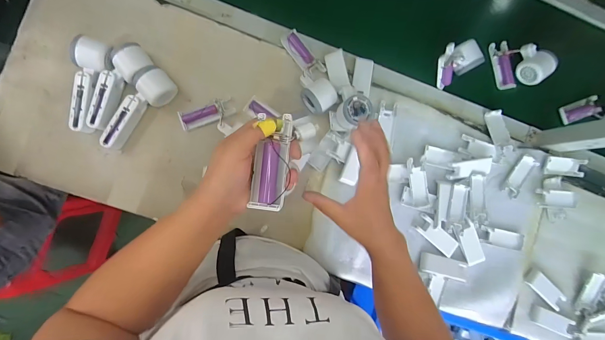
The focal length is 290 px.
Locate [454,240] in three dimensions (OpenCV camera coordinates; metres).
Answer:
(0.319, 0.148, 0.615)

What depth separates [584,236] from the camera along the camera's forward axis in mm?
750

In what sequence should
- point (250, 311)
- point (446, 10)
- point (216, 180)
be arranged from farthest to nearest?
point (446, 10)
point (216, 180)
point (250, 311)

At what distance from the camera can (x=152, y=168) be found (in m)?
0.562

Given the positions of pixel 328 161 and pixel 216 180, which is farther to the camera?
pixel 328 161

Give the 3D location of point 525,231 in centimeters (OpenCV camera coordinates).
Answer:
(49.0, 13.4, 64.2)

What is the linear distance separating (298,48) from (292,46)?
0.041 ft

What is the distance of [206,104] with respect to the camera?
0.572 m

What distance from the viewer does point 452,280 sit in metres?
0.617

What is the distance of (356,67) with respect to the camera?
0.604 m

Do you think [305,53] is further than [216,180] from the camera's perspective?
Yes

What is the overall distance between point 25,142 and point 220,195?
1.597ft

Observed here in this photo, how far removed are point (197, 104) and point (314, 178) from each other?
27.3 cm

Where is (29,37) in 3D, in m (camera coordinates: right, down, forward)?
(-0.503, -0.244, 0.539)

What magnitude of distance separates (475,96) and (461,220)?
31.0 centimetres

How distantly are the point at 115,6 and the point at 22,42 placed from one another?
0.177 m

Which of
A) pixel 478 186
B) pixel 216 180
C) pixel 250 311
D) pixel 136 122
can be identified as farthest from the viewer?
pixel 478 186

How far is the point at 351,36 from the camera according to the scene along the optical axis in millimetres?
1043

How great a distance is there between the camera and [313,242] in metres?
0.588

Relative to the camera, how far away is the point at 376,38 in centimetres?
99.0

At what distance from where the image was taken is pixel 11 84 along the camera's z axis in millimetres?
529

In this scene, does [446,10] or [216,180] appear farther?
[446,10]

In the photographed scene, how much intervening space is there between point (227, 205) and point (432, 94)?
0.533 metres
